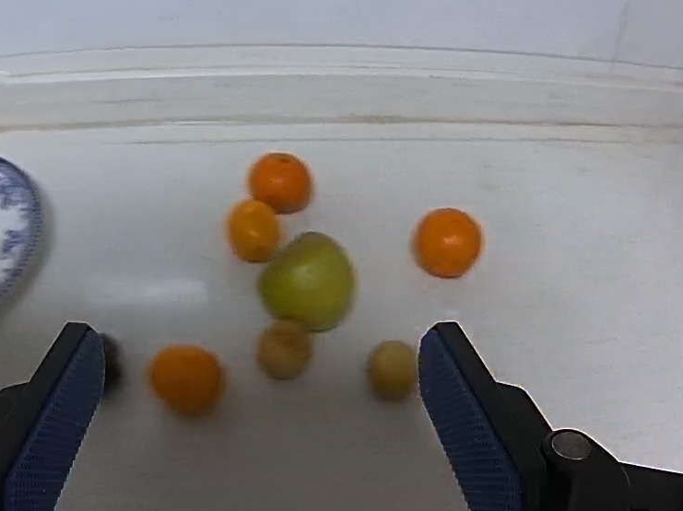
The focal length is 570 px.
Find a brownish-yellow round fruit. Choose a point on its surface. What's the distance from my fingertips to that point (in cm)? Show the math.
Where the fingertips would meet: at (265, 333), depth ~ 12.9 cm
Brownish-yellow round fruit: at (286, 347), depth ~ 25.1 cm
Ahead = object depth - fingertip depth = 25.1 - 12.9 = 12.2 cm
Right of the fingertips ~ 1.0 cm
Down from the fingertips ~ 4.1 cm
Distance = sqrt(ahead**2 + right**2 + down**2) = sqrt(12.2**2 + 1.0**2 + 4.1**2) = 12.9 cm
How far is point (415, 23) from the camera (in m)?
0.44
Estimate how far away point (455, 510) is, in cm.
19.9
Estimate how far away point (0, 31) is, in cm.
42.6
